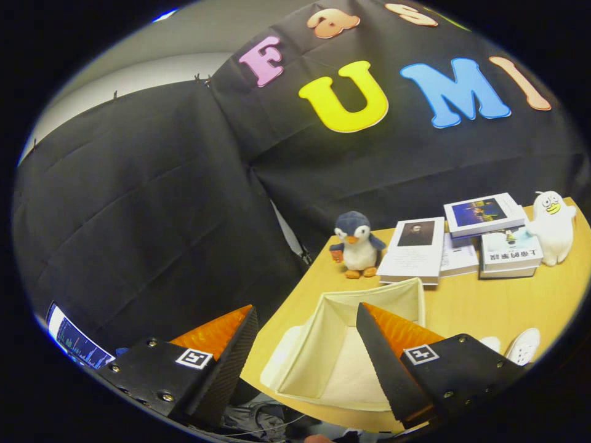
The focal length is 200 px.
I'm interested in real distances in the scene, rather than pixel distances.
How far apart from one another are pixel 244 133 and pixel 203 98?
0.368 meters

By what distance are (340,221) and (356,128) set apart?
46.9 cm

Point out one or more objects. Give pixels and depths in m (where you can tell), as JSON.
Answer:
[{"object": "white shoe", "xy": [523, 346]}, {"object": "black cloth wall", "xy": [152, 215], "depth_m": 0.673}, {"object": "cream fabric storage box", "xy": [330, 344], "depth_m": 0.342}, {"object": "wooden table", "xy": [460, 307], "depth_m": 0.300}, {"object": "blue penguin plush", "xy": [358, 245], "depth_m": 0.569}]

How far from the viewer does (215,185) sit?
91.9 cm

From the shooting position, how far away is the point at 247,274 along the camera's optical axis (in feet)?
3.260

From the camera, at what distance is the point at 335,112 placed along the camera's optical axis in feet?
2.326

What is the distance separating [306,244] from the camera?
129.5cm

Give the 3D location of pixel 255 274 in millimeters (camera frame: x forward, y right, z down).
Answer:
(1026, -213, 318)

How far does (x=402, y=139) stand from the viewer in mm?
635

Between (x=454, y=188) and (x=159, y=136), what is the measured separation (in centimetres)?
128.1

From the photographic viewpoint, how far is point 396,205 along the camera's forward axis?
80.8 cm

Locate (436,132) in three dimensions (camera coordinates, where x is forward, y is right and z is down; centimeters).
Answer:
(53.5, 50.7, -38.3)

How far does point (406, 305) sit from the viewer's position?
30.9cm

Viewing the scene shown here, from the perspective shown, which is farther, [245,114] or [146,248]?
[245,114]

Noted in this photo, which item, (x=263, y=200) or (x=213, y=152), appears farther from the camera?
(x=263, y=200)

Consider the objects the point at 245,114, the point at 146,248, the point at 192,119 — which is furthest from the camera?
the point at 245,114

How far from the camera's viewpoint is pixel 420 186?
0.700m

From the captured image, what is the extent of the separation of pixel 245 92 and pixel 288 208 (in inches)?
32.27
